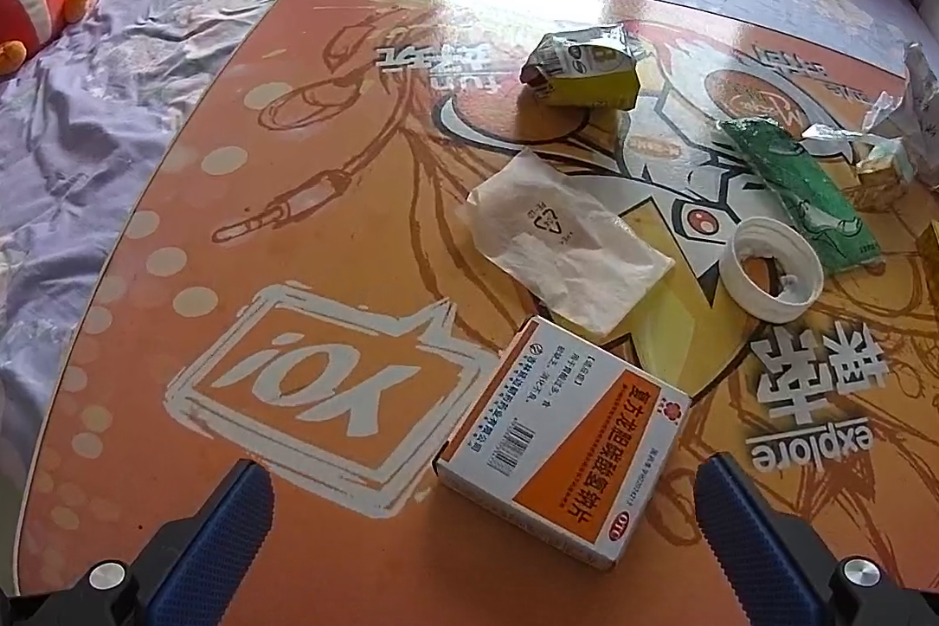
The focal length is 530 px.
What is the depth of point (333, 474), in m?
0.135
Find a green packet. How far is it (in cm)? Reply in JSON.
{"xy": [792, 174], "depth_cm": 20.0}
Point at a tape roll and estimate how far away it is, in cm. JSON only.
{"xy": [758, 237], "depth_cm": 18.2}
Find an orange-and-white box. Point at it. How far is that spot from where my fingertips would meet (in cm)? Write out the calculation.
Where the fingertips would meet: pixel (485, 452), depth ≈ 13.1 cm
Orange-and-white box: pixel (566, 440), depth ≈ 12.7 cm
Ahead = object depth − fingertip depth = 12.7 − 13.1 = -0.4 cm
Right of the fingertips ≈ 2.0 cm
Down from the fingertips ≈ -0.4 cm
Total distance = √(ahead² + right² + down²) = √((-0.4)² + 2.0² + (-0.4)²) = 2.1 cm
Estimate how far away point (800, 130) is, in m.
0.233
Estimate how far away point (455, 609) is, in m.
0.119
